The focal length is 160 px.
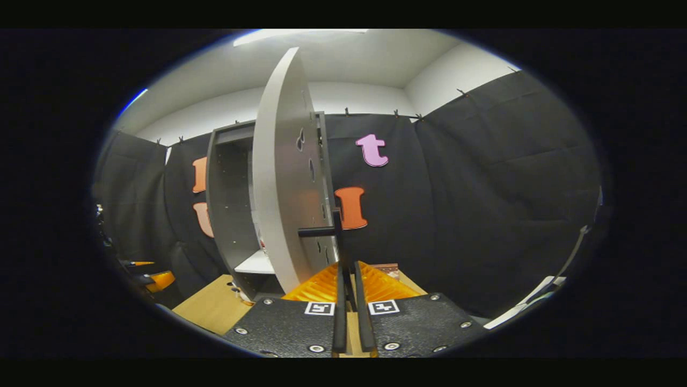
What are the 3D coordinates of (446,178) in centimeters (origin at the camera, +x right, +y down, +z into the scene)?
(68.2, -21.2, 89.6)

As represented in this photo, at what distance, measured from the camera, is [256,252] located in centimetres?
70.3

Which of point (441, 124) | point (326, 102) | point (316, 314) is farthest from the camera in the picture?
point (326, 102)

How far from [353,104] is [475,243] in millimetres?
1606

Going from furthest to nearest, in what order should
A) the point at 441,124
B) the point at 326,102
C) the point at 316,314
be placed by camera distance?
the point at 326,102
the point at 441,124
the point at 316,314

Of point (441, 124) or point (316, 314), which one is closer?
point (316, 314)

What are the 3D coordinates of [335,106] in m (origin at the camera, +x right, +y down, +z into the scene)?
(-0.079, -1.021, 1.192)

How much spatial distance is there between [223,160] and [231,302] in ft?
2.76

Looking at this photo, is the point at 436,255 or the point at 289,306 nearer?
the point at 289,306

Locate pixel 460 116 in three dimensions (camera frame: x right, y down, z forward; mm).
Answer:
(826, -716, 696)

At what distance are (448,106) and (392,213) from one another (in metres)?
1.07

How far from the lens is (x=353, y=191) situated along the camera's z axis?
1.04m

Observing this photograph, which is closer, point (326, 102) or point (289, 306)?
point (289, 306)

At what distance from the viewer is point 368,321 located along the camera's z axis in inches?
2.33

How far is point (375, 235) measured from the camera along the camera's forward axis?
102.8cm

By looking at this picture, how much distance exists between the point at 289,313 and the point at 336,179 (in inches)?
39.74

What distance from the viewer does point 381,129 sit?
1019 millimetres

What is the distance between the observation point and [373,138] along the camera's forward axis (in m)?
1.02

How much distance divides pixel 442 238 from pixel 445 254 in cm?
13.7

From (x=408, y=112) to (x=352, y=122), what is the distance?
2.371ft

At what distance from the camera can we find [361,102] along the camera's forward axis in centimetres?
121.1

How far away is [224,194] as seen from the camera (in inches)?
19.36

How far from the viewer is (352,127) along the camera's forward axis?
1.02 m
